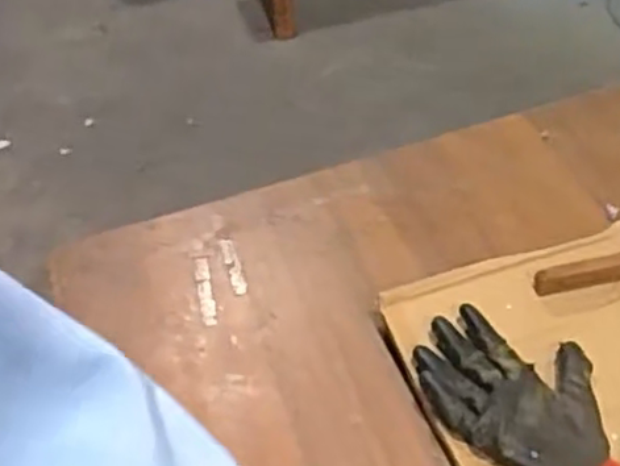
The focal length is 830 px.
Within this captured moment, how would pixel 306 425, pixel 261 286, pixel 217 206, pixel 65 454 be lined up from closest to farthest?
pixel 65 454
pixel 306 425
pixel 261 286
pixel 217 206

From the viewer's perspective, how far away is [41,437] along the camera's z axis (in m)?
0.331

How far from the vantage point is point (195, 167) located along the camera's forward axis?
2.049m

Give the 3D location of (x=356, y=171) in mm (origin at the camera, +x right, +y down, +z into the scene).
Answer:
(53, -71, 948)

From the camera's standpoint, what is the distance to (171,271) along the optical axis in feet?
2.773

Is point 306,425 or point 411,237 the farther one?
point 411,237

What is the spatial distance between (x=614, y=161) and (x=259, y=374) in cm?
48.7

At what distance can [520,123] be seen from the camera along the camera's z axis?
3.215 feet

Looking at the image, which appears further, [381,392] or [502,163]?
[502,163]

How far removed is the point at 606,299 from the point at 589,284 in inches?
0.80

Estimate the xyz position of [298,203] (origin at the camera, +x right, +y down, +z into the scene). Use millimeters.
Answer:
(-13, -34, 916)

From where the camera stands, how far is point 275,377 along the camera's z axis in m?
0.772

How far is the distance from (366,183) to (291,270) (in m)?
0.151

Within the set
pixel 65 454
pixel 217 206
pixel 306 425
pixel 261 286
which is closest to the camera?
pixel 65 454

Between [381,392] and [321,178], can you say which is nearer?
[381,392]

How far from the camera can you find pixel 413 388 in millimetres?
742

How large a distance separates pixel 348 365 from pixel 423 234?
18.5cm

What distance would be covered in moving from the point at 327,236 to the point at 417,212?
0.108 meters

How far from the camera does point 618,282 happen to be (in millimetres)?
822

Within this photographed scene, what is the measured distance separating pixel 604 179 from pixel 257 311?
42.2cm

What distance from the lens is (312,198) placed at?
92.6cm

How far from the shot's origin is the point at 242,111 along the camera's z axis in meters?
2.130

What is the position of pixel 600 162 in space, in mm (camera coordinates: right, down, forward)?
(336, -83, 958)
